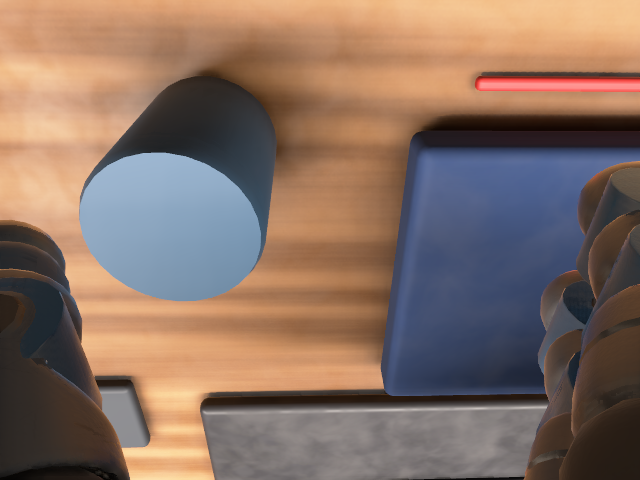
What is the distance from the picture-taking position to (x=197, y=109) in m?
0.215

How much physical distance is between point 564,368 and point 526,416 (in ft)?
1.247

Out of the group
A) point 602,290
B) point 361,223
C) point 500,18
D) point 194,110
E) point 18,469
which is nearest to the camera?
point 18,469

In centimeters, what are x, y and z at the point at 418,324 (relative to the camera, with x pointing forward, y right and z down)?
(33.0, 7.1, 6.1)

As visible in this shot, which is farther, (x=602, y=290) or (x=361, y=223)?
(x=361, y=223)

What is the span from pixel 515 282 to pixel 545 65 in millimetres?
137

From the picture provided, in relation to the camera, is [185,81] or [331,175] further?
[331,175]

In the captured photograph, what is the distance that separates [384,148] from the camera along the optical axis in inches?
11.43

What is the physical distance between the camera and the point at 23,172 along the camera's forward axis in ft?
0.958

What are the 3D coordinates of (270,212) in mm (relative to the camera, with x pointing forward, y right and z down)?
(314, -34, -19)

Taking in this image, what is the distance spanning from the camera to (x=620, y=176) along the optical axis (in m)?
0.093

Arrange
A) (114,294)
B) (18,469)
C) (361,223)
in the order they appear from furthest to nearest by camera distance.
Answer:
(114,294)
(361,223)
(18,469)

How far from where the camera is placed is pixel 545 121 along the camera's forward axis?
0.284 m

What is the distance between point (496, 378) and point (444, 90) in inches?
9.07

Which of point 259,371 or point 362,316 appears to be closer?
point 362,316

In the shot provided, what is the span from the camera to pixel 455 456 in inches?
18.02

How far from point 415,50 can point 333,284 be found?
0.174m

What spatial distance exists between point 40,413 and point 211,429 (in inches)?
15.54

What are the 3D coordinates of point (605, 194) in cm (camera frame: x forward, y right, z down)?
(9.3, 5.8, -0.9)

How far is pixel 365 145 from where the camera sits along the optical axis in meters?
0.289

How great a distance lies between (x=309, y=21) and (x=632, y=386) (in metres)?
0.241

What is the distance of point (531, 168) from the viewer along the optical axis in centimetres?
26.3

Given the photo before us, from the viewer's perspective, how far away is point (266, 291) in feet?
1.160
